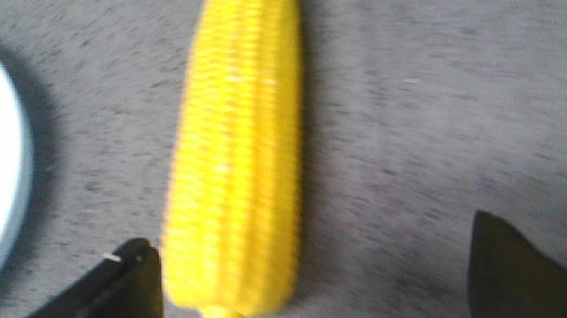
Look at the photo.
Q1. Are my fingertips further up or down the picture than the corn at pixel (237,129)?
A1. down

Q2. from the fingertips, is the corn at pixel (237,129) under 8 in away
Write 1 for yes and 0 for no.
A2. 1

